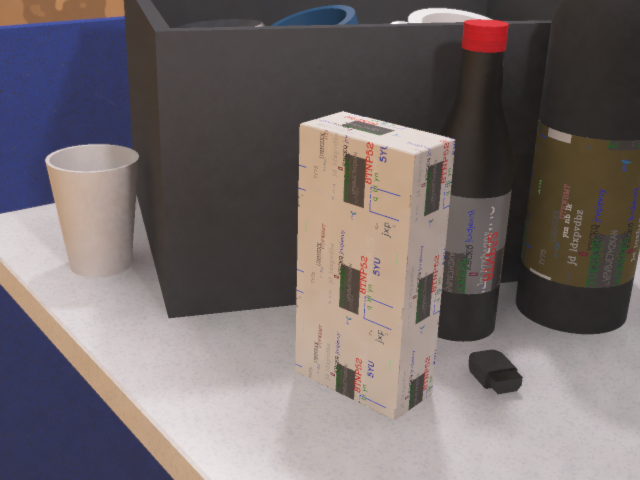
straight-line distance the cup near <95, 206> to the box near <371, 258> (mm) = 278
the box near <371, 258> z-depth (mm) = 537
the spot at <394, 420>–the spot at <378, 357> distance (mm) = 44
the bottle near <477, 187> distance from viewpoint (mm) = 612
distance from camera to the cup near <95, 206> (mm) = 711
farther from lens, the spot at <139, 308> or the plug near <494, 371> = spot at <139, 308>
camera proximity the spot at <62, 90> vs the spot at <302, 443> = spot at <302, 443>
